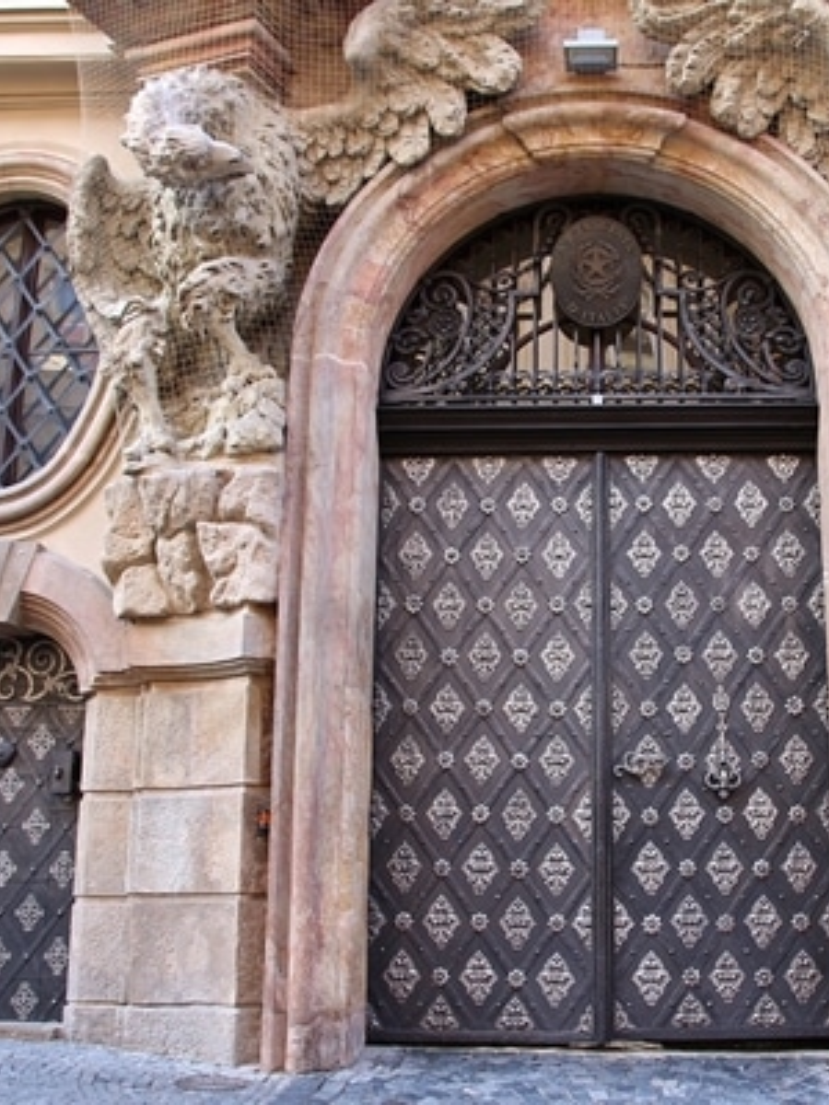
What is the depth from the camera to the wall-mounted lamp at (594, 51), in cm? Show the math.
Edge pixels: (562, 49), (619, 49)
Physical span across the line of sight ≈ 28.3 cm
Span in pixels = 619 - 562 = 57 px
Focal length ≈ 1370 px
Depth = focal length * physical span / span in pixels = 1370 * 28.3 / 57 = 680.2 cm
